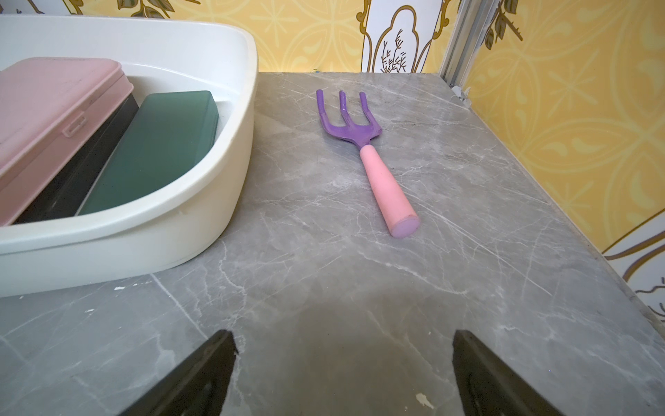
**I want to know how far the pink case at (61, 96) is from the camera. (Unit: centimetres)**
19.6 centimetres

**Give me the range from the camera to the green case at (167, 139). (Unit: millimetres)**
219 millimetres

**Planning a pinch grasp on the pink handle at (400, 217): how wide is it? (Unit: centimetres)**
2.3 centimetres

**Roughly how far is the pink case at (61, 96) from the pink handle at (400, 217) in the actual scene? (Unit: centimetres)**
29.9 centimetres

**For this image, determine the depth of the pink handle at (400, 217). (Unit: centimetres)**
19.0 centimetres

